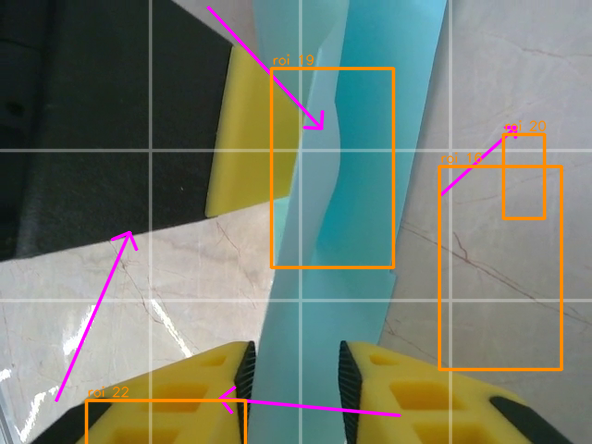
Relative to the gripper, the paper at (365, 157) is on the right.
